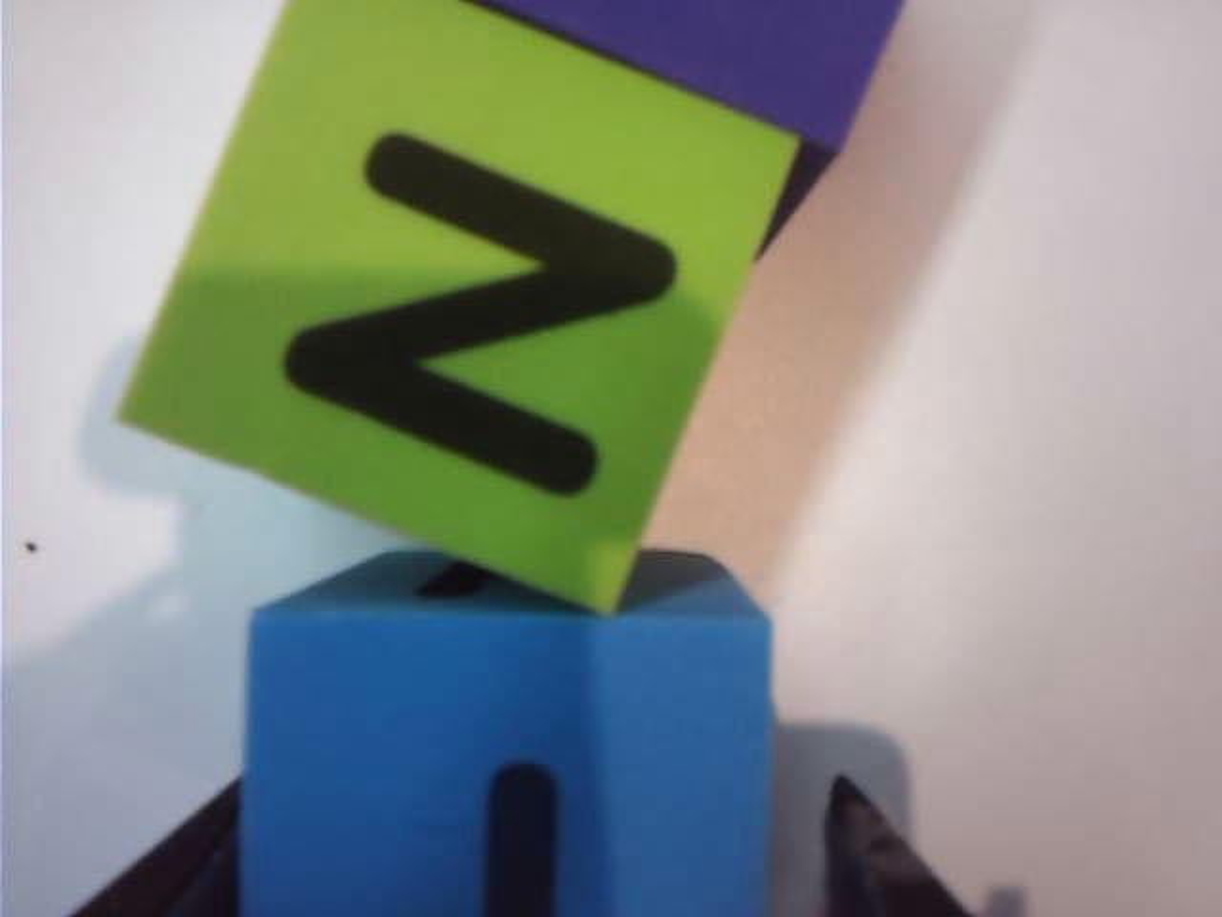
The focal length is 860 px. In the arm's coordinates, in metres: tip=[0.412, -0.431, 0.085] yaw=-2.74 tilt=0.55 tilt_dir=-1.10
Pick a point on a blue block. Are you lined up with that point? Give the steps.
Blue block: at (493, 749)
Where the gripper would land: (542, 808)
Error right in the image ≈ -0.002 m
Error up in the image ≈ 0.011 m
Image right, in the arm's axes = (cos(yaw), sin(yaw)) = (cos(-2.74), sin(-2.74)) = (-0.920, -0.391)
Image up, in the arm's axes = (-sin(yaw), cos(yaw)) = (0.391, -0.920)
Move = error right × image right + error up × image up = -0.002 × (-0.920, -0.391) + 0.011 × (0.391, -0.920) = (0.006, -0.009) m
Target = tip + move = (0.412, -0.431) + (0.006, -0.009) = (0.418, -0.440) m
Distance to move = √(0.006² + (-0.009)²) = 0.011 m
Lined up (within 0.02 m)? 0.011 < 0.02, so yes
